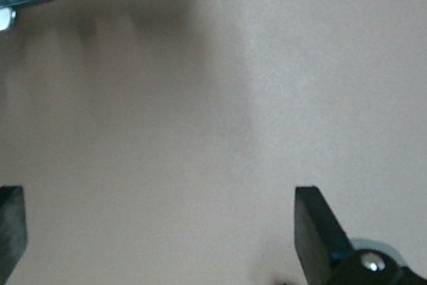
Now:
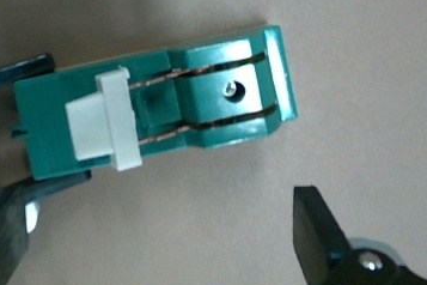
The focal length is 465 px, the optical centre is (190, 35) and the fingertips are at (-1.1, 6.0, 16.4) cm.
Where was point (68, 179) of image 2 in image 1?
out of view
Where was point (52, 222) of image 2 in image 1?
[26, 39]
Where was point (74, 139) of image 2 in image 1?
out of view
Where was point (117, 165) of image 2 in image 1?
out of view
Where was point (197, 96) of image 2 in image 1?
out of view
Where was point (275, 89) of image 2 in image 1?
out of view
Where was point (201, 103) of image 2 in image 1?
out of view
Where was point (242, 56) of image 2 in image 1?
out of view
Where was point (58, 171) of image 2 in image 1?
out of view
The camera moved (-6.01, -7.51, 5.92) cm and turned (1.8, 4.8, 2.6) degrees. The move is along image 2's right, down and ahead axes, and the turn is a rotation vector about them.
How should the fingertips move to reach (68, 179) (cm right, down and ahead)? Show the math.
In image 1: out of view, so can't triangulate
Depth by eye ≈ 20.2 cm
Right of the camera = (x − centre x) × depth / focal length = (68 − 190) × 20.2 / 465 = -5.3 cm
Down from the camera = (y − centre y) × depth / focal length = (179 − 35) × 20.2 / 465 = 6.3 cm
Offset = (right, down, depth) − fingertips = (-5.3, 6.3, 20.2) − (-1.1, 6.0, 16.4) = (-4.2, 0.3, 3.8) cm
Would the fingertips close on that exact spot? no
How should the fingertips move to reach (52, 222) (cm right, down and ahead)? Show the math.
In image 1: (26, 39)
Lens distortion: small
Corrected for the turn = (26, 39) rotated by (-1.8, -4.8, -2.6) degrees = (-19, 63)
Parallax in y = 63 − 222 = -159 px
Pixels from centre = 63 − 35 = 28 px
Depth = (focal length × move down − pixels from centre × move ahead) / parallax = (465 × (-7.51) − 28 × 5.92) / (-159) = (-3492.15 − 165.76) / (-159) = -3657.91 / (-159) = 23.0 cm
Right of the camera = (x − centre x) × depth / focal length = (52 − 190) × 23.0 / 465 = -6.8 cm
Down from the camera = (y − centre y) × depth / focal length = (222 − 35) × 23.0 / 465 = 9.2 cm
Offset = (right, down, depth) − fingertips = (-6.8, 9.2, 23.0) − (-1.1, 6.0, 16.4) = (-5.7, 3.2, 6.6) cm
Would the fingertips close on that exact spot? no
